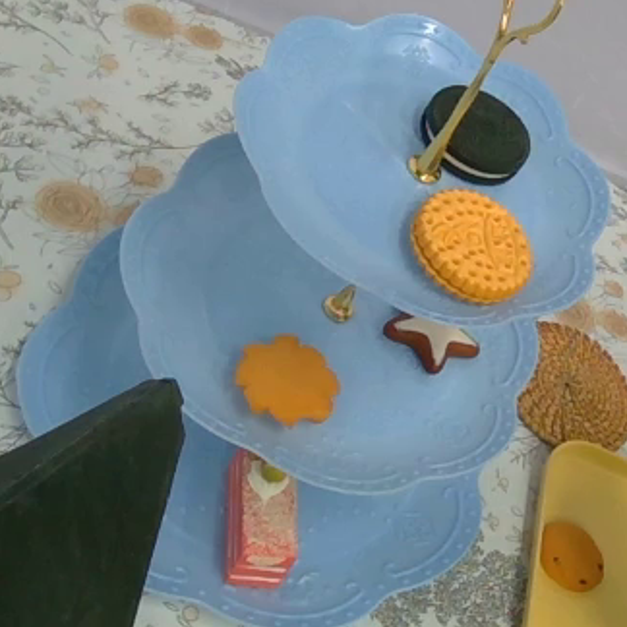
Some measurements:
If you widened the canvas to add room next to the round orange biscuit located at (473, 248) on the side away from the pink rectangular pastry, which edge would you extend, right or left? Right.
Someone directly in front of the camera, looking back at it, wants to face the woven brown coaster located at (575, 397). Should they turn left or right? Left.
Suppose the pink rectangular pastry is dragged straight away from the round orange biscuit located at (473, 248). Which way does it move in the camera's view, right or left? Left.
